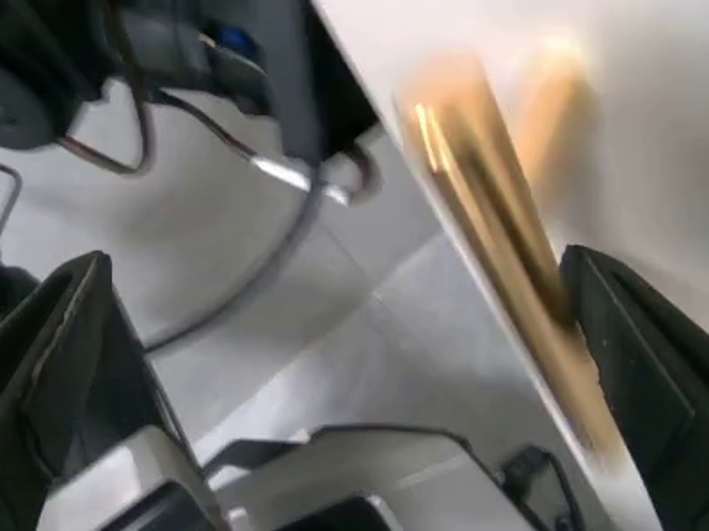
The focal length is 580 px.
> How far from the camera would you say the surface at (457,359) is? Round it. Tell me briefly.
The depth is 0.79 metres.
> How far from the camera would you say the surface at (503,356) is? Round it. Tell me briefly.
The depth is 0.77 metres.
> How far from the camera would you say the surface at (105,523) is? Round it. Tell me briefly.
The depth is 0.39 metres.
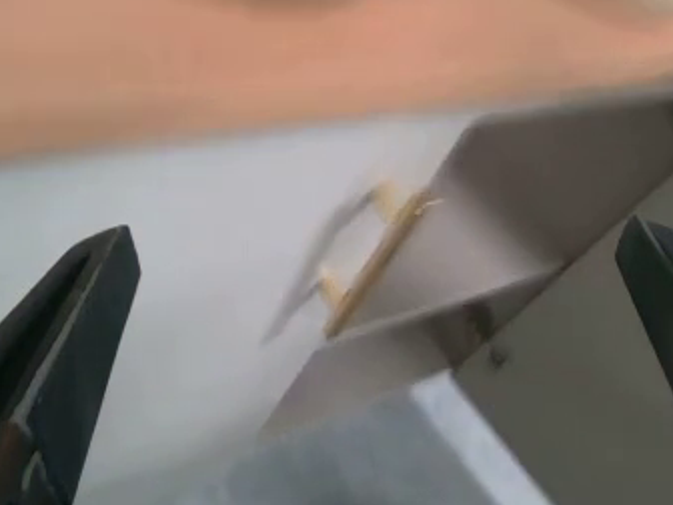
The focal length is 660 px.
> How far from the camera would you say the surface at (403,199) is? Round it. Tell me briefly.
The depth is 0.38 metres.
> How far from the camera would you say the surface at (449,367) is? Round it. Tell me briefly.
The depth is 1.01 metres.
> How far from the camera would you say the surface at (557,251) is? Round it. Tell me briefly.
The depth is 0.74 metres.
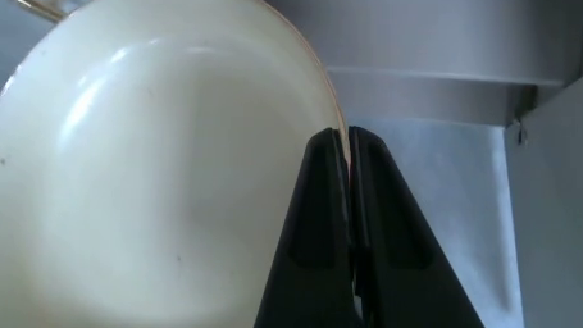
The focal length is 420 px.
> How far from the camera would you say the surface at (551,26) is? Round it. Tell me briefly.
The depth is 0.40 metres.
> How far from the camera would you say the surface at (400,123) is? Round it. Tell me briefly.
The depth is 0.88 metres.
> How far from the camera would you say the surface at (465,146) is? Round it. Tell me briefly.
The depth is 0.84 metres.
